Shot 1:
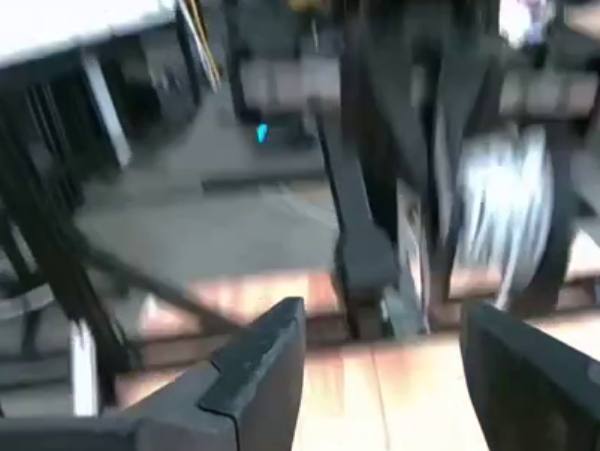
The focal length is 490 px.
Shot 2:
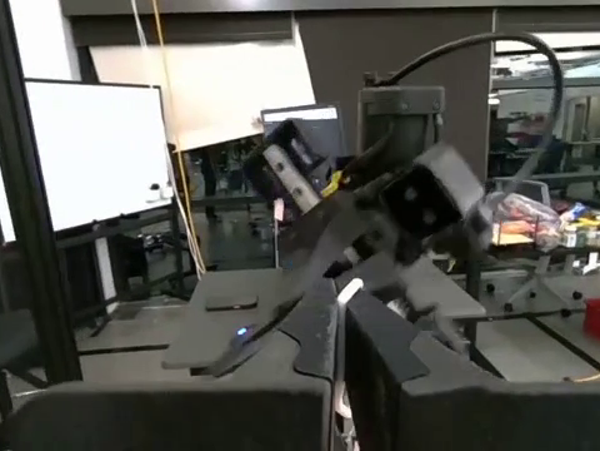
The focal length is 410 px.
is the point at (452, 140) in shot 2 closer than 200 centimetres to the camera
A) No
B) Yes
A) No
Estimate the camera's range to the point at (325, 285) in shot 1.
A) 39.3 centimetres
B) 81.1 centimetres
B) 81.1 centimetres
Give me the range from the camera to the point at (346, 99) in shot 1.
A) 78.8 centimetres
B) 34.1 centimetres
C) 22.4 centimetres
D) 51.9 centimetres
C) 22.4 centimetres
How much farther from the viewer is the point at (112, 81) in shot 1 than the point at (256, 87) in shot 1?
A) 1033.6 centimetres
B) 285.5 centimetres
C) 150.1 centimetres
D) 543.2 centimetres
B) 285.5 centimetres
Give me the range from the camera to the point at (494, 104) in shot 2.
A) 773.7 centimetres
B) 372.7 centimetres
B) 372.7 centimetres
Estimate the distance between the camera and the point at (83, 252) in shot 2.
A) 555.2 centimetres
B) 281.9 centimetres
B) 281.9 centimetres
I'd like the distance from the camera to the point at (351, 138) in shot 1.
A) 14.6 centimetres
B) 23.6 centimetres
B) 23.6 centimetres
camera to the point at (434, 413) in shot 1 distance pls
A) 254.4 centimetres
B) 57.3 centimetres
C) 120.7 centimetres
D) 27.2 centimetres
B) 57.3 centimetres
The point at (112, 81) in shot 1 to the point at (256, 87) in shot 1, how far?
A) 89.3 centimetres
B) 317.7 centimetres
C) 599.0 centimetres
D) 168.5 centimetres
B) 317.7 centimetres
